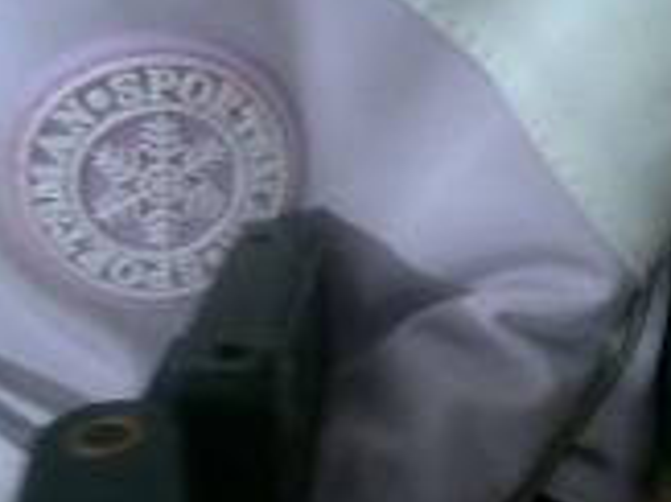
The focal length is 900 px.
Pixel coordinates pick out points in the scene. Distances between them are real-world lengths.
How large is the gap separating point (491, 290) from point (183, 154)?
3.5 cm

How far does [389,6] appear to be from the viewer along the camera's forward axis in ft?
0.296

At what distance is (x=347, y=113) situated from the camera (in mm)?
95

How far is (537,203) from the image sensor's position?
87 millimetres

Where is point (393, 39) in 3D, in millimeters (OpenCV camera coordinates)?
(6, -22, 91)

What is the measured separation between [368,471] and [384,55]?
0.042 m

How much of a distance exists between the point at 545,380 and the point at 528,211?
17 mm

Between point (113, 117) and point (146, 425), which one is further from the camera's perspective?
point (113, 117)

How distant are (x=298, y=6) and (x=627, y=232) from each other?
0.132 feet

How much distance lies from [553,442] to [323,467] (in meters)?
0.023

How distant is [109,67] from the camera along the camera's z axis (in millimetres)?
93

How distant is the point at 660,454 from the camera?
0.090 metres

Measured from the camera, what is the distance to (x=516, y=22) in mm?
87

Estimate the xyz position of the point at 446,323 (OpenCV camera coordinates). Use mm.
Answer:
(11, 7, 89)

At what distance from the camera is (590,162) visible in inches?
3.35

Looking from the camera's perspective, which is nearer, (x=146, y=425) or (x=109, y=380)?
(x=146, y=425)

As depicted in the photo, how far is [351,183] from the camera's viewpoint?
9.7cm

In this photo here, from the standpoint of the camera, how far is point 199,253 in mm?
99

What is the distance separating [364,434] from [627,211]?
34 mm

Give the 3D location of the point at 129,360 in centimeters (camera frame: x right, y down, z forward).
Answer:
(-2.3, 1.2, 10.2)
